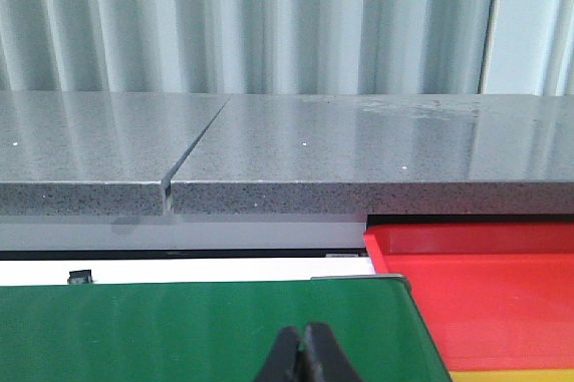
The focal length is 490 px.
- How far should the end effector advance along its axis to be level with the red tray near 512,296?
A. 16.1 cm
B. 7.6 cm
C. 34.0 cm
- C
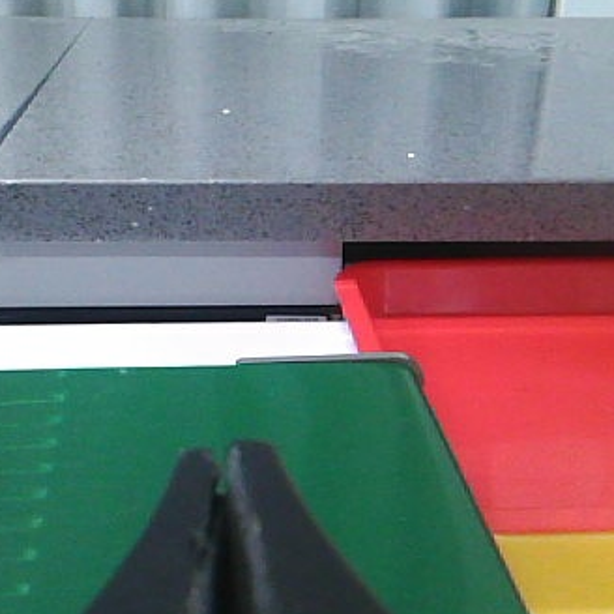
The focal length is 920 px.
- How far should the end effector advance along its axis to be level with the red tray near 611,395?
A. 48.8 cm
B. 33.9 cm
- B
